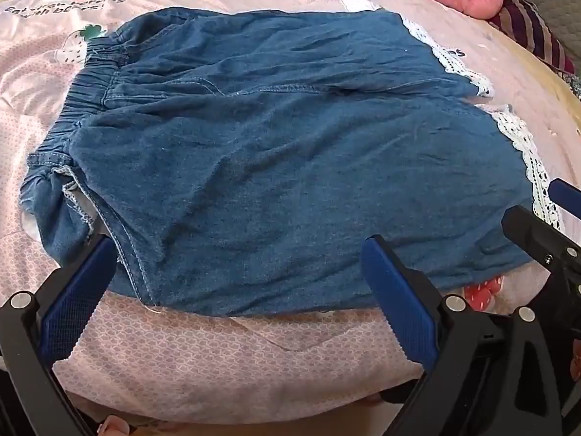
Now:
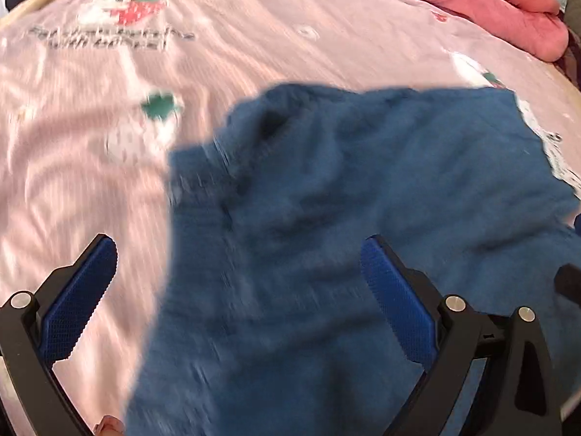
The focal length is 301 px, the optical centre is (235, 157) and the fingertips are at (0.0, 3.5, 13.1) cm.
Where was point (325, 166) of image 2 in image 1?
[191, 44]
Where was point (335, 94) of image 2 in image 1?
[211, 13]
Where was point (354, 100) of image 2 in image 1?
[225, 15]
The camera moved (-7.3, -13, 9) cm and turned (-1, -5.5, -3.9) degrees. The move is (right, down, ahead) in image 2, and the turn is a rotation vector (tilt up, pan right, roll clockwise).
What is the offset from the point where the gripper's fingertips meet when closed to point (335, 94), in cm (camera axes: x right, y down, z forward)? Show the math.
Match in image 1: (211, 13)
Lens distortion: too large to triangulate
Estimated depth ~ 25.7 cm
Right of the camera ~ 9.0 cm
Down from the camera ~ -5.7 cm
From the fingertips = (right, down, depth) - fingertips = (9.0, -5.7, 25.7) - (0.0, 3.5, 13.1) = (9.0, -9.2, 12.6) cm
Is that point where the fingertips would close? no
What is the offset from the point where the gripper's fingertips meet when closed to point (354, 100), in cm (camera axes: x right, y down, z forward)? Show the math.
Match in image 1: (225, 15)
Lens distortion: too large to triangulate
Estimated depth ~ 25.2 cm
Right of the camera ~ 10.7 cm
Down from the camera ~ -5.1 cm
From the fingertips = (right, down, depth) - fingertips = (10.7, -5.1, 25.2) - (0.0, 3.5, 13.1) = (10.7, -8.6, 12.1) cm
Is that point where the fingertips would close? no
